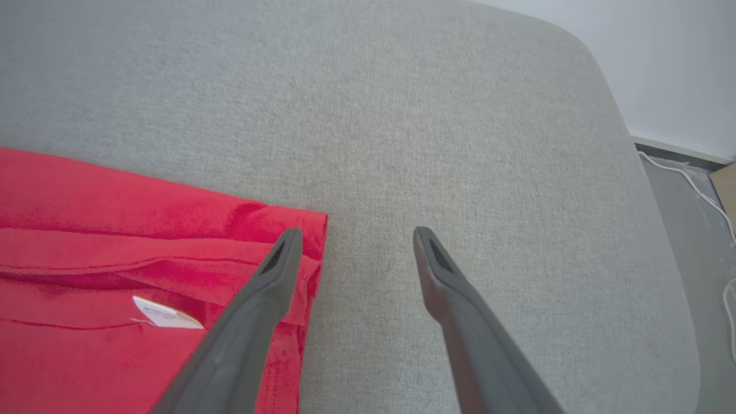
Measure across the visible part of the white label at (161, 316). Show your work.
True size ≈ 3.1 cm
Endpoints: (137, 308), (198, 328)
Apparent size = √((198 − 137)² + (328 − 308)²) = 64 px
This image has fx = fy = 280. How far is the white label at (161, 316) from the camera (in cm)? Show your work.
Depth = focal length × true size / apparent size = 280 × 3.1 / 64 = 13.6 cm
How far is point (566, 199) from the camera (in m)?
0.237
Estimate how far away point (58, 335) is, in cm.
14.1
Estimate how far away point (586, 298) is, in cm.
21.0
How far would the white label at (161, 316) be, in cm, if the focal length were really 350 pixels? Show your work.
Depth = focal length × true size / apparent size = 350 × 3.1 / 64 = 17.0 cm
